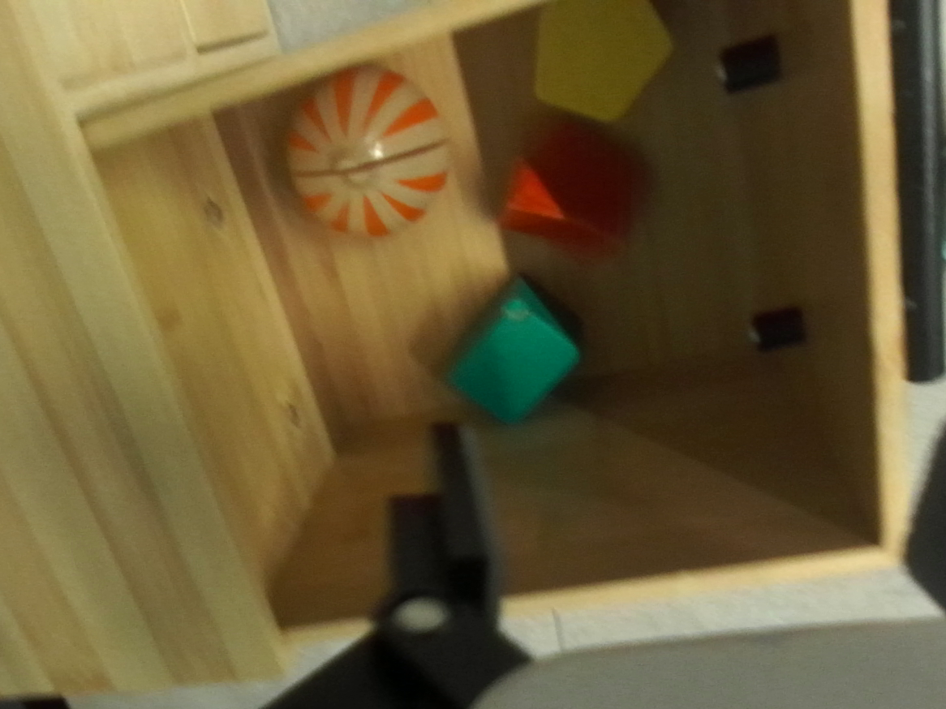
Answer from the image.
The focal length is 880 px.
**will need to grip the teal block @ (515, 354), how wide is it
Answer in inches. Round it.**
2in, roughly.

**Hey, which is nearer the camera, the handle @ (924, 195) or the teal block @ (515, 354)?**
The handle is closer to the camera.

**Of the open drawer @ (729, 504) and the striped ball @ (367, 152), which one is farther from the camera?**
Probably the striped ball.

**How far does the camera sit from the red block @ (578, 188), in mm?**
Depth: 303mm.

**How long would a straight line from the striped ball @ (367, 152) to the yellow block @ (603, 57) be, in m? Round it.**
The distance is about 0.08m.

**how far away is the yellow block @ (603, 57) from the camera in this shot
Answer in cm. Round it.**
About 27cm.

